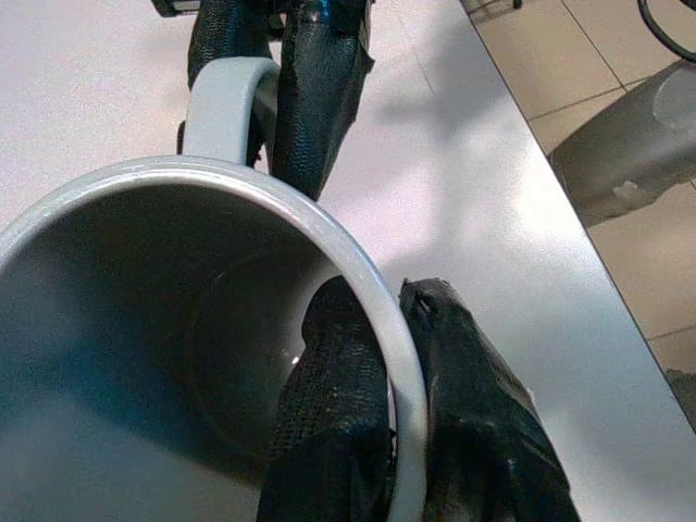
> How far from the camera would you say the spot at 65,134 is?
Close to 32.8 centimeters.
> Estimate the camera's range to the spot at 218,393.
13.2 centimeters.
> Could you estimate how far the spot at 431,352 is from the camera?
Close to 6.6 centimeters.
> Depth estimate for the spot at 513,124, please.
Close to 24.5 centimeters.
